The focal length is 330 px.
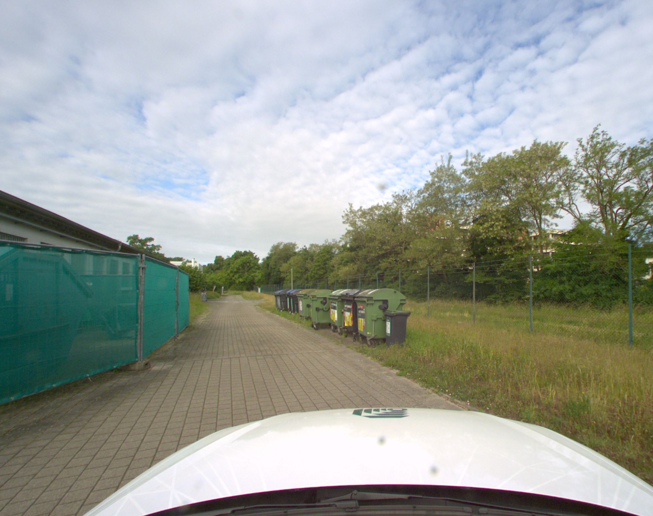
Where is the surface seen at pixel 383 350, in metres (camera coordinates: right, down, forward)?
(1.25, 1.93, 6.86)

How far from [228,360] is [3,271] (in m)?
3.43

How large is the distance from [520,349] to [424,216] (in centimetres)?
2964

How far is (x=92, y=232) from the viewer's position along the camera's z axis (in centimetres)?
1686

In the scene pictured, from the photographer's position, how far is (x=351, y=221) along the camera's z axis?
174ft

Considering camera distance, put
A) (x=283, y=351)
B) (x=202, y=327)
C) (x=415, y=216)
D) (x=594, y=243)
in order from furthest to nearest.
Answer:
(x=415, y=216), (x=594, y=243), (x=202, y=327), (x=283, y=351)

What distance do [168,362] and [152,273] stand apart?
1730 millimetres

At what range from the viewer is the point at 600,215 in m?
19.2

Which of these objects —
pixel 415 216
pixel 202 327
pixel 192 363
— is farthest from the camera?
pixel 415 216

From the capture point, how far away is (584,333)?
8.47 meters

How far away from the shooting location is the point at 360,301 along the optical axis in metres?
8.63

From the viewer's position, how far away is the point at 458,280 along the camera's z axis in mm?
31003

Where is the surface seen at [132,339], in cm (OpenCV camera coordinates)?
(-319, 137, 612)

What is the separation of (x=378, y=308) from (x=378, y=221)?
42.1 metres

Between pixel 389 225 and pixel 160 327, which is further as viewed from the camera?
pixel 389 225

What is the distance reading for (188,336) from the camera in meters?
10.4

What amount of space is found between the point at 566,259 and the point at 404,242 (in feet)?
83.9

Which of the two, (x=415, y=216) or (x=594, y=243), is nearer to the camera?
(x=594, y=243)

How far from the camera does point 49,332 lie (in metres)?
4.77

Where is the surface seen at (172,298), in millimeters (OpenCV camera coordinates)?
(-3861, 1064, 9323)

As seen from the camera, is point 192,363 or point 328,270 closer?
point 192,363

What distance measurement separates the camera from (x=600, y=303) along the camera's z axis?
1783cm

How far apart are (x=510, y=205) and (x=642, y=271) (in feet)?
30.3
